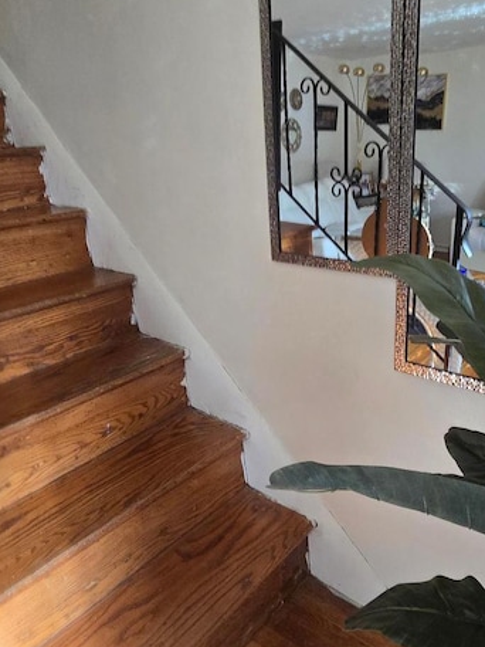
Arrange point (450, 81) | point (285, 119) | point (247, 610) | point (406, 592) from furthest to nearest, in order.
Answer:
point (247, 610) > point (285, 119) > point (450, 81) > point (406, 592)

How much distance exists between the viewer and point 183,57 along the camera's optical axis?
50.4 inches

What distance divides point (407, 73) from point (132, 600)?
4.27ft

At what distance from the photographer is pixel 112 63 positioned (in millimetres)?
1477

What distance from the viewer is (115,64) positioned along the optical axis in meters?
1.47

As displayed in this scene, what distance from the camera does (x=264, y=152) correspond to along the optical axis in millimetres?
1196

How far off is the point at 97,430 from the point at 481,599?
105cm

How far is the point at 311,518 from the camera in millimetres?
1481

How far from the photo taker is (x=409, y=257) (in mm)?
666

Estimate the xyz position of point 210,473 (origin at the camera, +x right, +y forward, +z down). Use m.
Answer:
(-0.08, 1.49, 0.42)

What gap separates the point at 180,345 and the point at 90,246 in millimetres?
523

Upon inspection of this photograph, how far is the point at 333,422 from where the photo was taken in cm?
131

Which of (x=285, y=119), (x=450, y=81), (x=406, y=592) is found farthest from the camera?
(x=285, y=119)

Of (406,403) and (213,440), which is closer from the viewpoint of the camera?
(406,403)

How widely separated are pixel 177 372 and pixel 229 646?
737 mm

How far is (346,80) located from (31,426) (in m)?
1.08

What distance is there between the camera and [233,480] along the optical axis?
1555 millimetres

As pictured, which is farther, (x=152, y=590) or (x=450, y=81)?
(x=152, y=590)

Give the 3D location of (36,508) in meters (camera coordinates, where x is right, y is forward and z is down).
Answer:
(-0.49, 1.31, 0.45)

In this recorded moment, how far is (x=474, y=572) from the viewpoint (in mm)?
1169

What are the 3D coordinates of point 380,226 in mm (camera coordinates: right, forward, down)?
(291, 1035, -204)

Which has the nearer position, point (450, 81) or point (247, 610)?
point (450, 81)

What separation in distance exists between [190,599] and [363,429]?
23.0 inches
